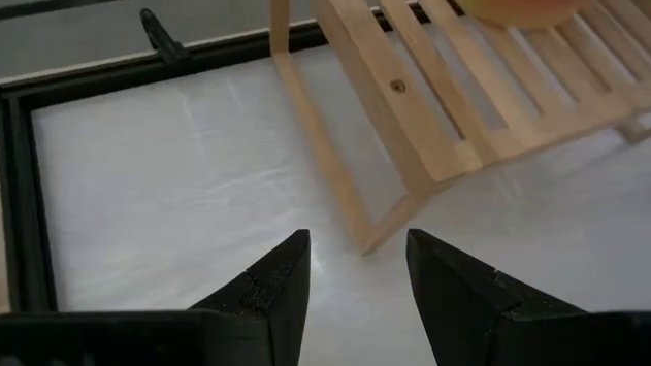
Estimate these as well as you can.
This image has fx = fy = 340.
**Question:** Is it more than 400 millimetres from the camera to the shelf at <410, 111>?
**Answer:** nope

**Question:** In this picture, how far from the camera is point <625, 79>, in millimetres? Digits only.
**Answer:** 205

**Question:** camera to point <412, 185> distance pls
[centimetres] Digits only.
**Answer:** 17.6

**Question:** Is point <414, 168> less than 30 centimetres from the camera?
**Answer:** yep

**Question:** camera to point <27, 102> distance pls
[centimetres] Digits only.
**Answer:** 33.3

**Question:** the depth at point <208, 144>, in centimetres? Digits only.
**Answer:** 34.4

